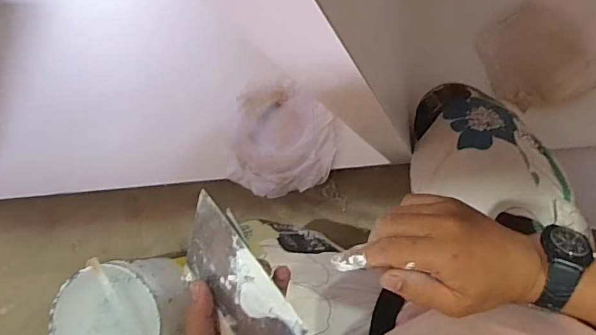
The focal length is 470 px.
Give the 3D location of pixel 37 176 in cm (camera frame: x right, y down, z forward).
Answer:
(-49.1, 1.8, 98.9)

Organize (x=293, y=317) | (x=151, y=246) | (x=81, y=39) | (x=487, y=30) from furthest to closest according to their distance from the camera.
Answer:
1. (x=81, y=39)
2. (x=151, y=246)
3. (x=487, y=30)
4. (x=293, y=317)

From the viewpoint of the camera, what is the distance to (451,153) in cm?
55.8

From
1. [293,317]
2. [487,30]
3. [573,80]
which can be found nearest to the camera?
[293,317]

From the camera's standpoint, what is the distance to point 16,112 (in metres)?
0.922

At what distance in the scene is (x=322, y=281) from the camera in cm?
58.2

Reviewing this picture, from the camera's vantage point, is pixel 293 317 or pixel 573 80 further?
pixel 573 80

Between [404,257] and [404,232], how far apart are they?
0.021m

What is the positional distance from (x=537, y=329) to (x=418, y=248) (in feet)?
0.381

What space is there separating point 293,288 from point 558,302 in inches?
13.13

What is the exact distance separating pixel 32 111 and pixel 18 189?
0.162 meters

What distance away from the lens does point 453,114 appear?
583mm

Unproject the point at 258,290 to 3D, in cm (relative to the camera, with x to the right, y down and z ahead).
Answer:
(-2.9, 9.5, 36.8)

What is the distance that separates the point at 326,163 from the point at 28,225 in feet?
1.932

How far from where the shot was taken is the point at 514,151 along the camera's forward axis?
522 millimetres

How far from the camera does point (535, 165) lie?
1.676ft

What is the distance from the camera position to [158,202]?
91.2 cm

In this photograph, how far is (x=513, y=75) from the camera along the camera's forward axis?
662 millimetres

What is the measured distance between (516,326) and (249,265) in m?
0.211

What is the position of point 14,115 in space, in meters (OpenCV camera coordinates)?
(-0.492, -0.090, 0.920)

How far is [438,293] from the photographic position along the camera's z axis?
12.70 inches

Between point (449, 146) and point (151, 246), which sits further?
point (151, 246)
